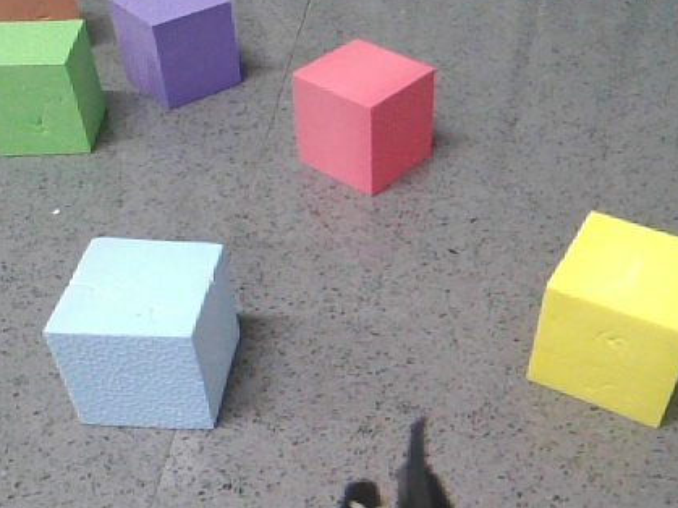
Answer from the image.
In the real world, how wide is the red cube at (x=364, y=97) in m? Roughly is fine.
0.08 m
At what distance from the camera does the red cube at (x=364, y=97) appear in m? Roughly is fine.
0.45 m
